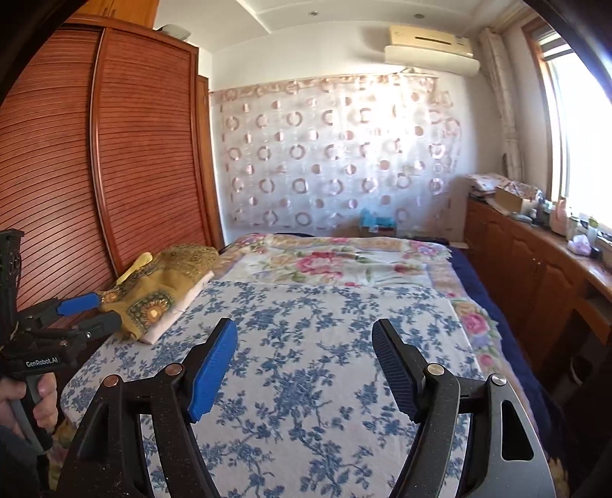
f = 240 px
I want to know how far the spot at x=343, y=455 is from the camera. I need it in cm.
19.6cm
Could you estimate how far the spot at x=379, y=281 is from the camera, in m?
1.040m
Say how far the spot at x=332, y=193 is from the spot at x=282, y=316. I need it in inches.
70.8in
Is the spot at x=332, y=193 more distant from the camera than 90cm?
Yep
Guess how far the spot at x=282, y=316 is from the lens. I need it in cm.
43.6cm
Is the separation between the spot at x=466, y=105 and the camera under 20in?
Nope
